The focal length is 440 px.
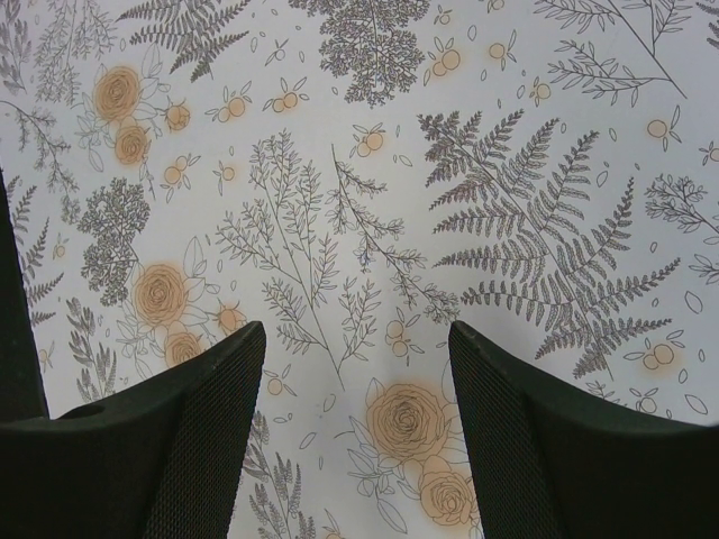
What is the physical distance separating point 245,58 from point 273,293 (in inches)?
5.91

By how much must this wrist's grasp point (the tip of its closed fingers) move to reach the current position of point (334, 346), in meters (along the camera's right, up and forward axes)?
(-0.013, -0.021, 0.094)

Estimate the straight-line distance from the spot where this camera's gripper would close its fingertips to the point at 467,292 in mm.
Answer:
96

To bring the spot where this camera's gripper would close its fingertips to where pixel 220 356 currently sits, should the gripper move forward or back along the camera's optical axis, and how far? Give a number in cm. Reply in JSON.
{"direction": "back", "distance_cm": 4.0}

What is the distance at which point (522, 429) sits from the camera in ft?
0.270

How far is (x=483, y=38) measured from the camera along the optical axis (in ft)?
0.772

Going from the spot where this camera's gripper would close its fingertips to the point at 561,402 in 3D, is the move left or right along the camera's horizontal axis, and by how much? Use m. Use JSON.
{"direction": "right", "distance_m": 0.038}

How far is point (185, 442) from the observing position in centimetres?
8.4

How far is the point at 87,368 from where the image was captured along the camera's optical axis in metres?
0.290

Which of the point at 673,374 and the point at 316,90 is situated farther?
the point at 316,90

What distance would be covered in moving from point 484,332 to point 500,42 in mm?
154

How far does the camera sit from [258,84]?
0.272 metres

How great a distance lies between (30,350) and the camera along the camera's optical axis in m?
0.305

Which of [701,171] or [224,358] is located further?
[701,171]

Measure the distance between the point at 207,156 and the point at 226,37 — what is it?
3.12 inches

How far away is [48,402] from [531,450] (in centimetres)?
33.1

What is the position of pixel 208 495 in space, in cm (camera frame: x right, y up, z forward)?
(-3.3, -4.9, 9.6)

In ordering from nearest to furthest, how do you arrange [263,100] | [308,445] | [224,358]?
[224,358], [308,445], [263,100]

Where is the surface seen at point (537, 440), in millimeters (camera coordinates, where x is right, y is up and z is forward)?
(31, -29, 76)

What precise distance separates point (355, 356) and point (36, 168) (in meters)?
0.276

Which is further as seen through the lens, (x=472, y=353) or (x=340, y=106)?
(x=340, y=106)

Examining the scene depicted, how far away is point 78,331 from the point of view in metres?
0.295

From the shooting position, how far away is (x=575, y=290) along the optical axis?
212 millimetres

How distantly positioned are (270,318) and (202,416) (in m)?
0.165

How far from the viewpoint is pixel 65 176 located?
31.1 cm

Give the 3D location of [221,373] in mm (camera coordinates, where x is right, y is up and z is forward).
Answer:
(-33, -23, 104)

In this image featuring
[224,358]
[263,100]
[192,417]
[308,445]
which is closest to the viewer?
[192,417]
